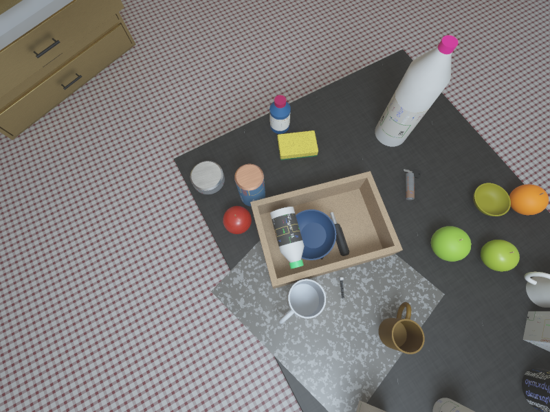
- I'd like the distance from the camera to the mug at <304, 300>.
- 711 millimeters.
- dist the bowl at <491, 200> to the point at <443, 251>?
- 235 millimeters.
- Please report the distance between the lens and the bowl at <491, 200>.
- 791 millimeters.
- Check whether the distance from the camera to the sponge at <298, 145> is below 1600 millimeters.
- Yes.
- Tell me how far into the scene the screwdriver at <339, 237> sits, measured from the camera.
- 738 millimeters.
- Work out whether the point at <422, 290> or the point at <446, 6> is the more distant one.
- The point at <446, 6>.
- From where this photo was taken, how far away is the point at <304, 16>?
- 1860 millimeters.
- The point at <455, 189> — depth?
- 805 millimeters.
